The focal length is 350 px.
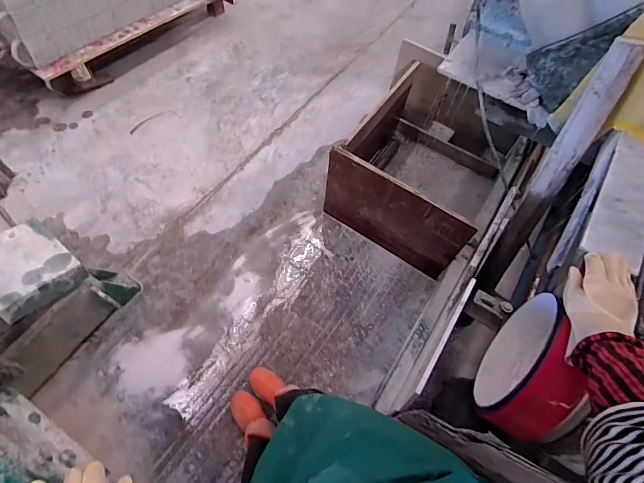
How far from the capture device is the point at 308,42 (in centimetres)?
220.4

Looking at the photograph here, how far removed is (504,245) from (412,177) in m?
0.688

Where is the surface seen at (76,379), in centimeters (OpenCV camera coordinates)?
(-82.2, 46.2, 118.3)

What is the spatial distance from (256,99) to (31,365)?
1502 mm

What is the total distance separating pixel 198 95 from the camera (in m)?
1.889

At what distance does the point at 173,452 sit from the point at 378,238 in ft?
3.397

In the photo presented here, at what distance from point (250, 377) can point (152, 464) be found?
1.223 ft

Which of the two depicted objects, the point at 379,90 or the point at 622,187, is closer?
the point at 622,187

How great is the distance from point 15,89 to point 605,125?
2545 mm

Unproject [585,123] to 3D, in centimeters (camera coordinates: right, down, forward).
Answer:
(61.2, -27.5, 82.2)

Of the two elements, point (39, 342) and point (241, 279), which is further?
point (241, 279)

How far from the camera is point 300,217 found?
154.7cm

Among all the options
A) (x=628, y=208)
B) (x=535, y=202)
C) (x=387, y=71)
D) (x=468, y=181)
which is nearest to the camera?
(x=628, y=208)

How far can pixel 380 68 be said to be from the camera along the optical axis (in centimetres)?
206.5

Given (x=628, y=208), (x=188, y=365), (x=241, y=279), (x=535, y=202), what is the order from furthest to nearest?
(x=241, y=279) → (x=188, y=365) → (x=535, y=202) → (x=628, y=208)

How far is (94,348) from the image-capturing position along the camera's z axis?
1.246m

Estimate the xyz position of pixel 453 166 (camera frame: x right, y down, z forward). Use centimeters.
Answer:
(64.8, -37.0, 174.1)

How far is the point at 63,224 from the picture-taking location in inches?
57.62

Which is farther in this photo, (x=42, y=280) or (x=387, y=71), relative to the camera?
(x=387, y=71)

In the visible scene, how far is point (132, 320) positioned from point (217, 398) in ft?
1.400

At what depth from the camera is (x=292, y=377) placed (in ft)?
4.040

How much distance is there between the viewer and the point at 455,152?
5.736 feet

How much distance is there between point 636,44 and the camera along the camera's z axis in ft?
2.421
